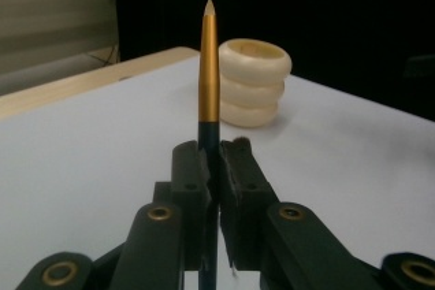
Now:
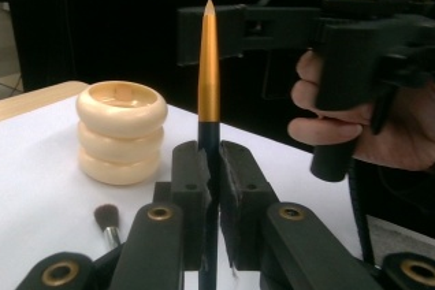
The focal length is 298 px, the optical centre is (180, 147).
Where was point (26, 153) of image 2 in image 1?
[163, 100]
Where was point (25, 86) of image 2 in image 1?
[121, 57]
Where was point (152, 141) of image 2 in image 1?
[274, 92]
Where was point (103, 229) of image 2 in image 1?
hidden
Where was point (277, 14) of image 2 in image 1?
moved
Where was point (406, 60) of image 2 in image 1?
moved
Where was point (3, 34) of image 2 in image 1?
[101, 10]
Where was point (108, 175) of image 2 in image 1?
[235, 118]
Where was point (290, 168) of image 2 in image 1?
[396, 128]
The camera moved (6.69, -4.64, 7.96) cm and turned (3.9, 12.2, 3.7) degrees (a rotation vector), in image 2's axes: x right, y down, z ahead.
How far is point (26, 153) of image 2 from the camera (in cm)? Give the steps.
Match in image 1: (163, 100)
Lens distortion: small
Without the rotation = (163, 100) rotated by (-3.9, -12.2, -3.7) degrees = (96, 123)
Parallax in x = 96 − 26 = 70 px
Pixels from centre = 96 − 180 = -84 px
Depth = (focal length × move right − pixels from centre × move ahead) ÷ parallax = (298 × 6.69 − (-84) × 7.96) ÷ 70 = (1993.62 − (-668.64)) ÷ 70 = 2662.26 ÷ 70 = 38.0 cm
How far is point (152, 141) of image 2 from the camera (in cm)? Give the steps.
Match in image 1: (274, 92)
Lens distortion: small
Without the rotation = (274, 92) rotated by (-3.9, -12.2, -3.7) degrees = (204, 111)
Parallax in x = 204 − 152 = 52 px
Pixels from centre = 204 − 180 = 24 px
Depth = (focal length × move right − pixels from centre × move ahead) ÷ parallax = (298 × 6.69 − 24 × 7.96) ÷ 52 = (1993.62 − 191.04) ÷ 52 = 1802.58 ÷ 52 = 34.7 cm
